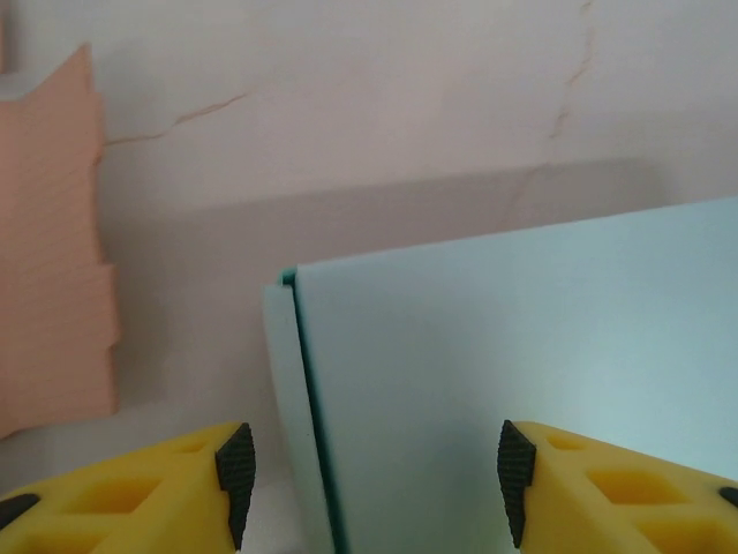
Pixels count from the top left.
<question>Does the box at x=519, y=368 appear on the right-hand side relative to the gripper? Return a boolean.</question>
<answer>True</answer>
<question>In the gripper's own frame, where vertically is the box at x=519, y=368 compared with the gripper's line of pointing in meters? Positive means up.</question>
<answer>0.003</answer>
<question>Tool tip moves 0.051 metres along its heading. Still short of the box at x=519, y=368 afterwards? Return a boolean.</question>
<answer>False</answer>
